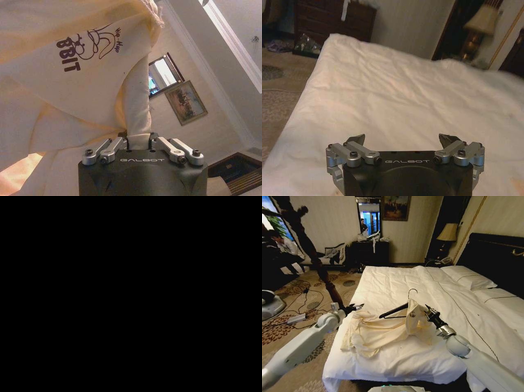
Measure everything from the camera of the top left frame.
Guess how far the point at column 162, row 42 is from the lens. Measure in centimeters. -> 372.8 cm
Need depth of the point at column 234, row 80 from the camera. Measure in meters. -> 2.883 m
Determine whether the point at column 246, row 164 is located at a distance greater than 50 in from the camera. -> yes
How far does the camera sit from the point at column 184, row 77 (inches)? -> 140.9 in
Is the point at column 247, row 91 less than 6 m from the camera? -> yes
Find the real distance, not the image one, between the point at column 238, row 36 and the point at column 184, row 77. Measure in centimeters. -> 133.0 cm
